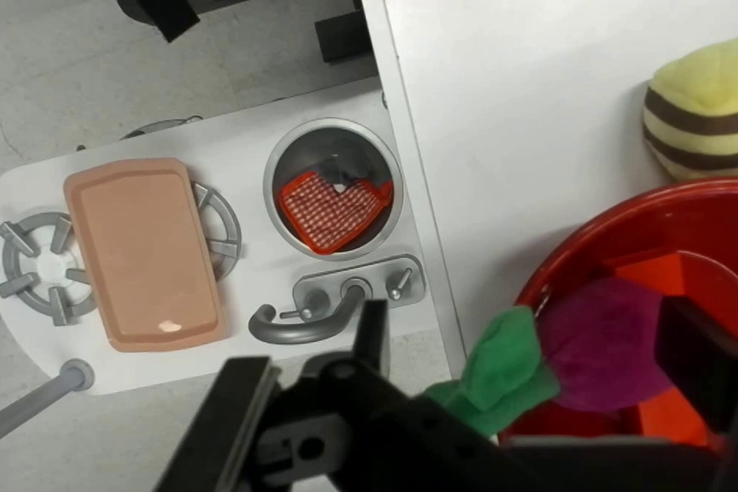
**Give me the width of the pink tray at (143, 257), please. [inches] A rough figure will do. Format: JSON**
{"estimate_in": 6}

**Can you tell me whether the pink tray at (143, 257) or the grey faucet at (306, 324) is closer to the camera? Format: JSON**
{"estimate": "grey faucet"}

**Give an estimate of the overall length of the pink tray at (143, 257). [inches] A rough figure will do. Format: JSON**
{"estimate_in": 9}

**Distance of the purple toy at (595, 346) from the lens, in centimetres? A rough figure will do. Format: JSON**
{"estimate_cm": 18}

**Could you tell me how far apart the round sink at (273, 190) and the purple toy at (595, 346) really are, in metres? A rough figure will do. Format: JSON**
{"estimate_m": 0.51}

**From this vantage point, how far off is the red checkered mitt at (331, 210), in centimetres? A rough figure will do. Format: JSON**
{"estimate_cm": 63}

